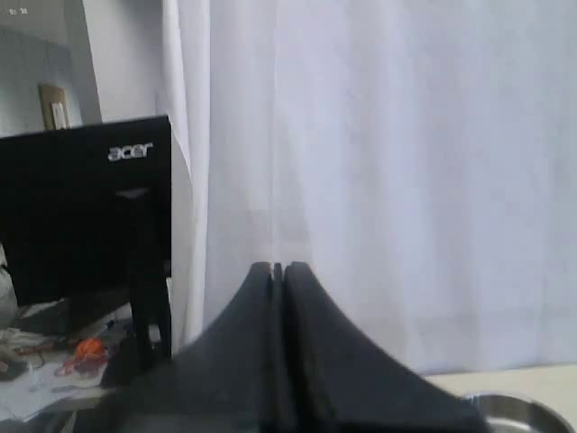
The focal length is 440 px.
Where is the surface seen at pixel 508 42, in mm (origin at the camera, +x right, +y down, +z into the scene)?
(393, -273, 797)

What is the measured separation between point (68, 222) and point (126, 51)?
2533mm

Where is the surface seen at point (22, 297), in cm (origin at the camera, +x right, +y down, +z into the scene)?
(-61.8, 23.6, 104.8)

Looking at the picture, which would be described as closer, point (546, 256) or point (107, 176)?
point (546, 256)

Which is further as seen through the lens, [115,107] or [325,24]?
[115,107]

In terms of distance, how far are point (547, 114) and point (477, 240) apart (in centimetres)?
26.0

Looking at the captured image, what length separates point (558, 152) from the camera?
82.4 centimetres

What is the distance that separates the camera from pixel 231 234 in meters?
0.820

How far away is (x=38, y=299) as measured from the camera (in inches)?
41.42

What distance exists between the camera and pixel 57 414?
0.895 metres

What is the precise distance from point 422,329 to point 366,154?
0.361m

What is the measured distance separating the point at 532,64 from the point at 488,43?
89 mm

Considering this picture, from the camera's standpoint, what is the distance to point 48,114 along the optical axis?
315.8cm

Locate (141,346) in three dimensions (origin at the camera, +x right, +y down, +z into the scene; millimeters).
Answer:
(-319, 329, 978)

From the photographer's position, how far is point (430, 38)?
0.791 m

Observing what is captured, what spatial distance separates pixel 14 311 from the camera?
1394 mm

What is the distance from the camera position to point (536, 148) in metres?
0.822

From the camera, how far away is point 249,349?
0.072 meters

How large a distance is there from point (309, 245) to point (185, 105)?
13.19 inches

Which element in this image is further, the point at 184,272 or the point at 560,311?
the point at 560,311

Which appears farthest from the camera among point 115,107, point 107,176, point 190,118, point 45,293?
point 115,107

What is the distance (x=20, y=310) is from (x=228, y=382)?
160.9 cm

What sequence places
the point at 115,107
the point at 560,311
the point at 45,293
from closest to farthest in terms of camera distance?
1. the point at 560,311
2. the point at 45,293
3. the point at 115,107
